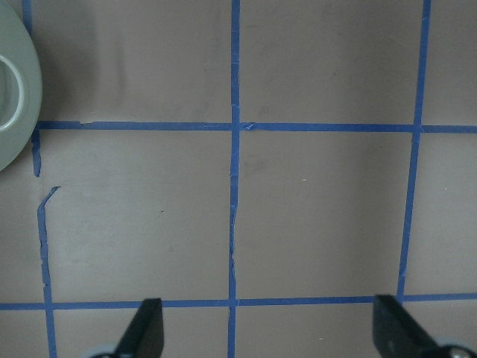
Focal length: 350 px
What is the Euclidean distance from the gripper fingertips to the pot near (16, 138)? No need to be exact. roughly 35 centimetres
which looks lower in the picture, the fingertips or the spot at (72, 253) the fingertips
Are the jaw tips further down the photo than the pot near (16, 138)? yes
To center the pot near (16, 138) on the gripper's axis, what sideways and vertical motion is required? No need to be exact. left by 26 centimetres, then up by 8 centimetres
